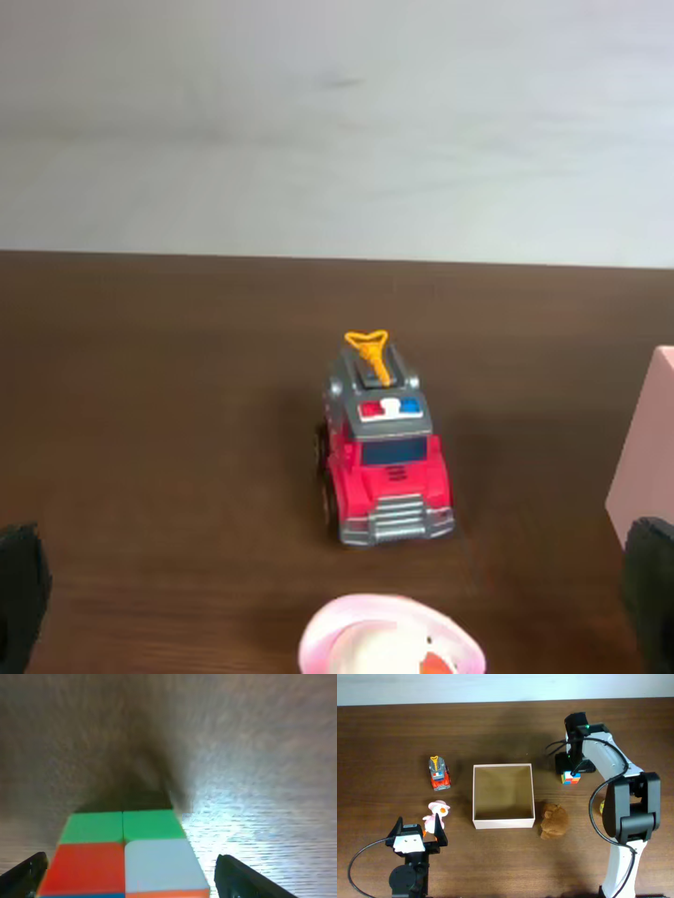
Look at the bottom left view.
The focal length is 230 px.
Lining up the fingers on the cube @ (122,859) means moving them 0.4 centimeters to the left and 1.7 centimeters up.
